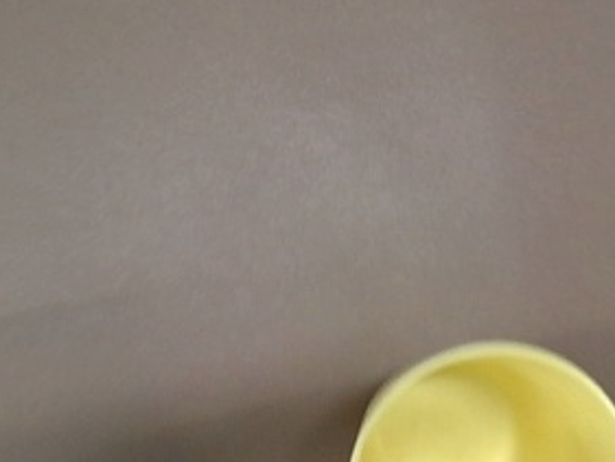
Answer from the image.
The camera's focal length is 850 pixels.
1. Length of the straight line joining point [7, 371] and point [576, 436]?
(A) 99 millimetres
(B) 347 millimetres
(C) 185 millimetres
C
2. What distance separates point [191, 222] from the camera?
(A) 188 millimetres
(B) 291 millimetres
B
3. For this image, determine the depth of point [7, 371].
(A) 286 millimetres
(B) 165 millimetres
A
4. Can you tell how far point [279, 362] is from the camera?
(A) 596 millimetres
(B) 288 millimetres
B
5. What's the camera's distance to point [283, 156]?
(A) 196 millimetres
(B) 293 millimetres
B
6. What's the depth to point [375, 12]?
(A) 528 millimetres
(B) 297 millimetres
B
